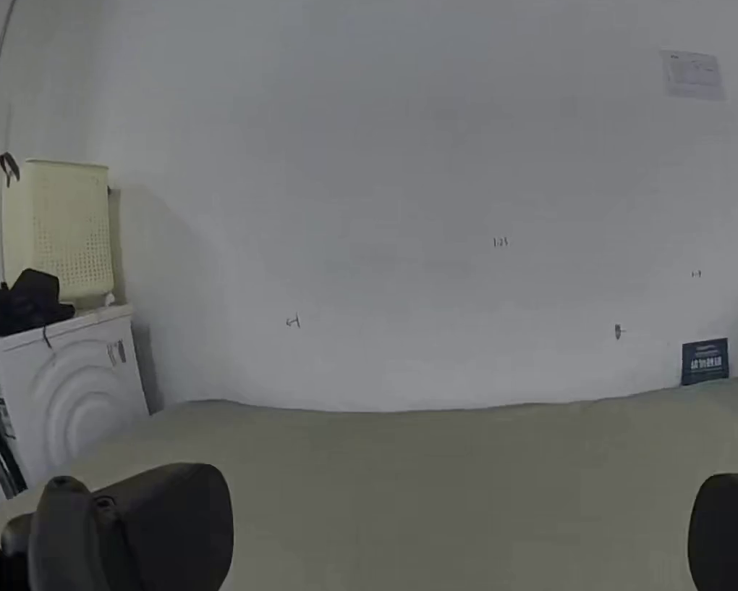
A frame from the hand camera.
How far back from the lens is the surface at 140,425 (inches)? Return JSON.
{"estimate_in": 43.8}

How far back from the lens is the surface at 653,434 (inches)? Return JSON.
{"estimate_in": 28.5}

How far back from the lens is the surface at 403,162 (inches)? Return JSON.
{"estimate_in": 44.2}

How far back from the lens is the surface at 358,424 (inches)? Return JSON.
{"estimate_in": 41.9}

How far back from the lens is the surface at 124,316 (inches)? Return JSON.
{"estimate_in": 50.0}

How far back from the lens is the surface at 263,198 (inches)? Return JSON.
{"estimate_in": 49.1}

